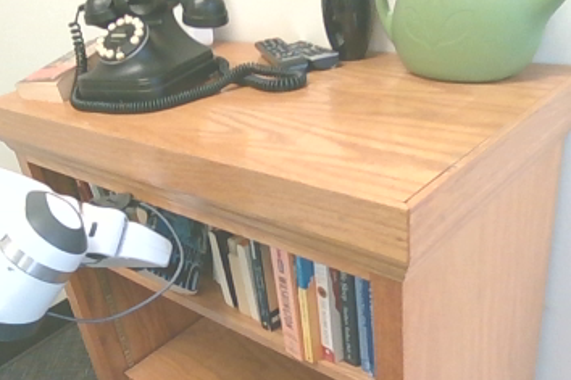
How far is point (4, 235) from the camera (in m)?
0.737
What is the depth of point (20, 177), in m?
0.792
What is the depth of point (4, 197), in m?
0.752
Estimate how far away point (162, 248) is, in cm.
86.5
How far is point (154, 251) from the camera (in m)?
0.857
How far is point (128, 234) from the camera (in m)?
0.843
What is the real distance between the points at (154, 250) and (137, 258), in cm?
2.6
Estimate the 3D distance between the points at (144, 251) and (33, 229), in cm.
16.8
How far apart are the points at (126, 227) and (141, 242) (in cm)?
2.7
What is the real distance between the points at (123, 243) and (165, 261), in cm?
6.4
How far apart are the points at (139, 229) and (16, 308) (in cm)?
19.0
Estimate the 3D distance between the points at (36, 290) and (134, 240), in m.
0.152
